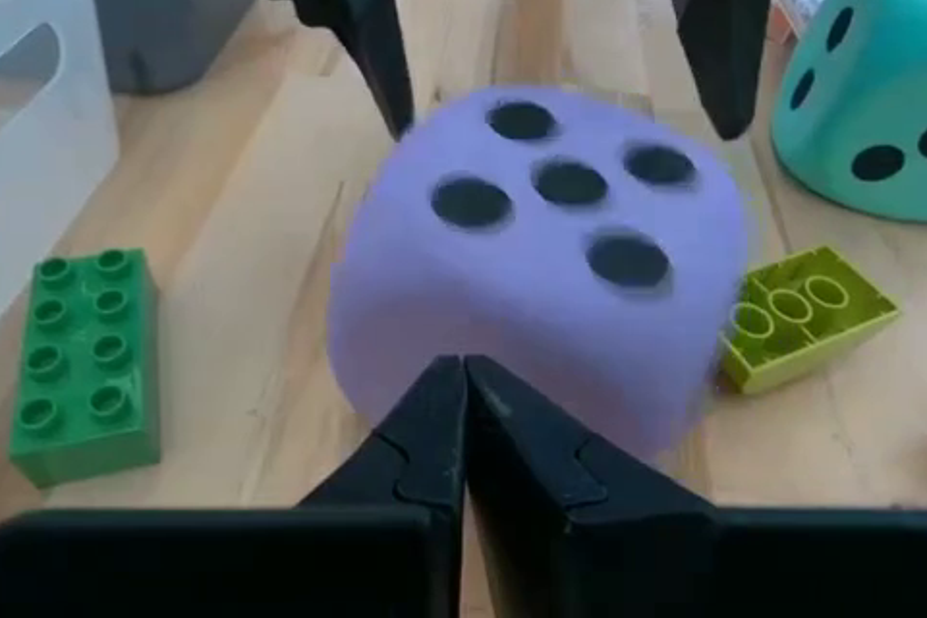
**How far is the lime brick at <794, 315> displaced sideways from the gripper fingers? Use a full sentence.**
The lateral move that lines the hand up with the lime brick at <794, 315> is 112 millimetres right.

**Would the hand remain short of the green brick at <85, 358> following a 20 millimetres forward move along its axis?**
yes

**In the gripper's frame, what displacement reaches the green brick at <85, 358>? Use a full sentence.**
Move the gripper 97 millimetres left, 22 millimetres down and 52 millimetres forward.

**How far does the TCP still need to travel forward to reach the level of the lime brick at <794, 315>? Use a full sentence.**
The gripper's remaining advance to be level with the lime brick at <794, 315> is 86 millimetres.

